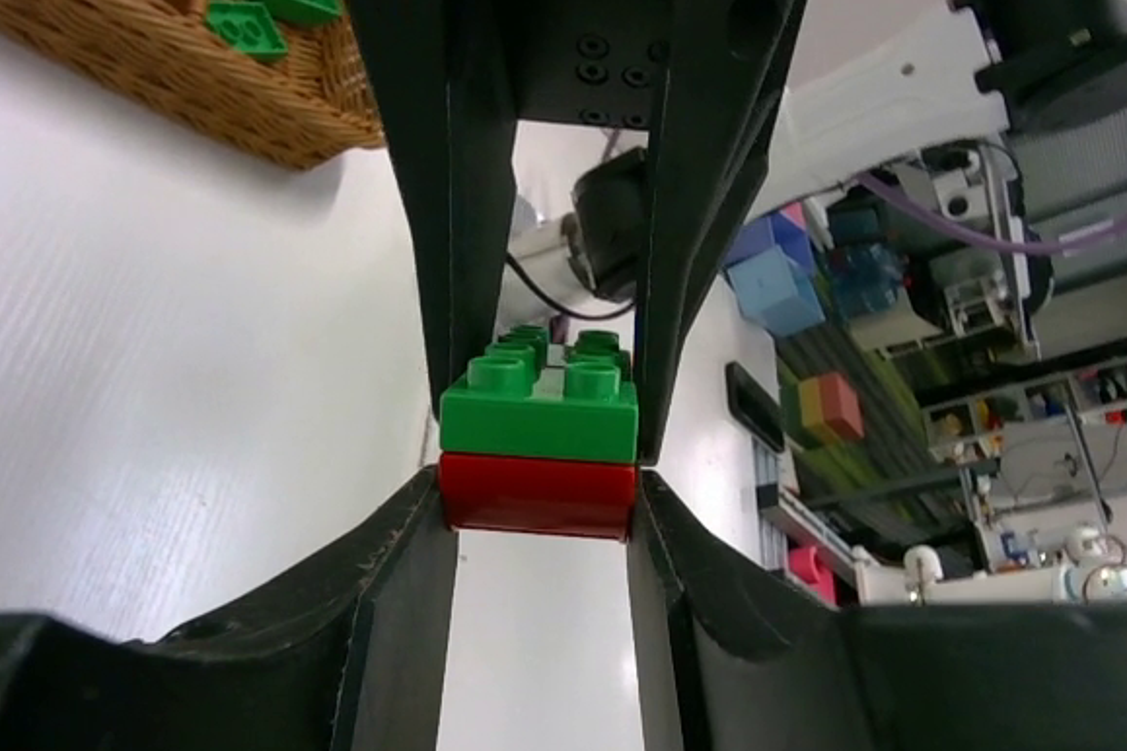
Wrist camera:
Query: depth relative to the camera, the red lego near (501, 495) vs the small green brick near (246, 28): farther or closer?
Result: closer
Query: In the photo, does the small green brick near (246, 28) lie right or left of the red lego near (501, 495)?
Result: left
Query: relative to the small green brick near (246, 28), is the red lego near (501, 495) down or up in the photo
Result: down
